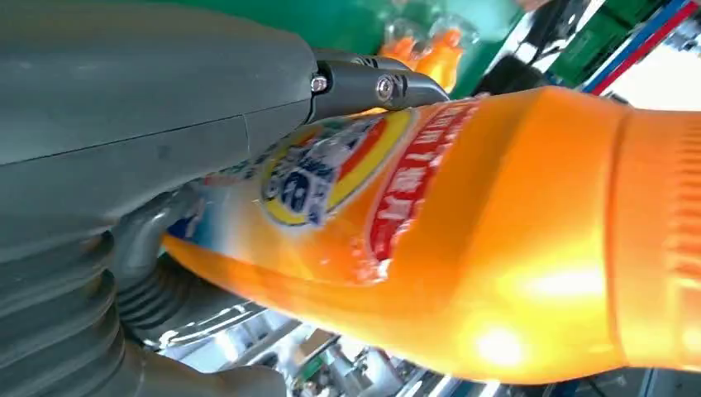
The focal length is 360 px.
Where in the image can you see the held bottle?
(463, 239)

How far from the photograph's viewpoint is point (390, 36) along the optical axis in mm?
464

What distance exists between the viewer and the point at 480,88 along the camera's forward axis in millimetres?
855

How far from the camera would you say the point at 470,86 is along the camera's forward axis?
2.692ft
